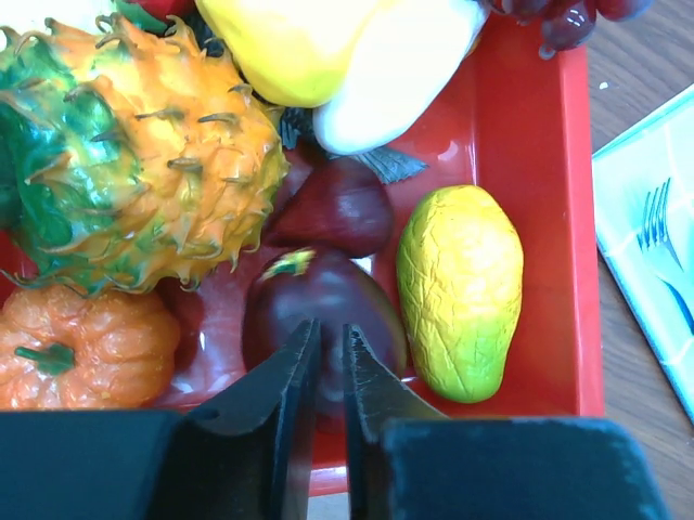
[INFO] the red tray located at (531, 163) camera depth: 21 cm
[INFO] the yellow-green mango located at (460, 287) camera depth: 19 cm
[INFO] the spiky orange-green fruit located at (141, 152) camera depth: 13 cm
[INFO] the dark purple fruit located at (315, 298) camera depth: 15 cm
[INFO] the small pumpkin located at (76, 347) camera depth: 17 cm
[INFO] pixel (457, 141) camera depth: 25 cm
